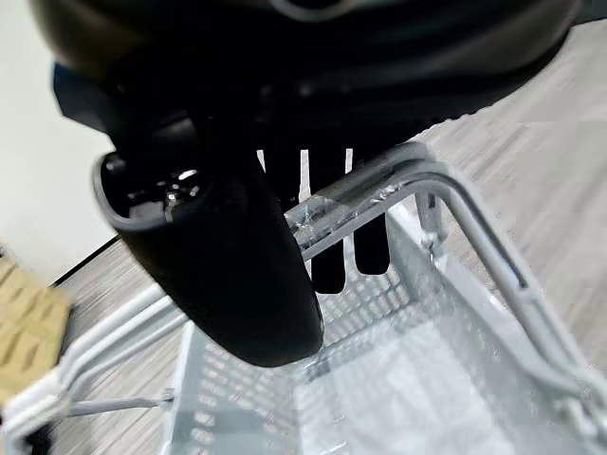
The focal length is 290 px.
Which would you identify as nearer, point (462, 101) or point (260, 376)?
point (462, 101)

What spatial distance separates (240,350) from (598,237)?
88.4 centimetres

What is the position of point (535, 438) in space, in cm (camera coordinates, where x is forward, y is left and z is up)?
(16.6, -13.8, -12.0)

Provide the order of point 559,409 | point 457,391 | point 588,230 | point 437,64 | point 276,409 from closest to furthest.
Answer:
1. point 437,64
2. point 559,409
3. point 457,391
4. point 276,409
5. point 588,230

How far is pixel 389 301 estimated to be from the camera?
364 millimetres

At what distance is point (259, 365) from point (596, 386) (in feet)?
0.400

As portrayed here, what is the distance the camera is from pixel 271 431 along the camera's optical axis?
30.3 centimetres

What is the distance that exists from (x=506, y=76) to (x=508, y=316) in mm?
135

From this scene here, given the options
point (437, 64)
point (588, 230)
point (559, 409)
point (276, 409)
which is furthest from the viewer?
point (588, 230)

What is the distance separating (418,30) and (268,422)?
35.3 cm

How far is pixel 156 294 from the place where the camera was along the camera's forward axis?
12.3 cm

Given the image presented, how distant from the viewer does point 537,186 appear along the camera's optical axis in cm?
84.1

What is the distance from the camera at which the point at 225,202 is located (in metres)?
0.054

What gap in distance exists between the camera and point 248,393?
30.2 cm

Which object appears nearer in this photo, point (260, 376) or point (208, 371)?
point (208, 371)

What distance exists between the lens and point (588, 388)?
0.336 ft

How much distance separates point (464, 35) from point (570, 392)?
0.444ft

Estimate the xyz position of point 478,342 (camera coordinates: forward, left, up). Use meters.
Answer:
(0.182, -0.112, -0.068)

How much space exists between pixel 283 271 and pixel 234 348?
1.14 inches

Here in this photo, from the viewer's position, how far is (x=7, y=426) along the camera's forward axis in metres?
0.137

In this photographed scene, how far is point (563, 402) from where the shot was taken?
4.55 inches

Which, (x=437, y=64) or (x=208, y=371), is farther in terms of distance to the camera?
(x=208, y=371)

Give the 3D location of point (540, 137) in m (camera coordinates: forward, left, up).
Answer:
(0.991, -0.830, 0.344)
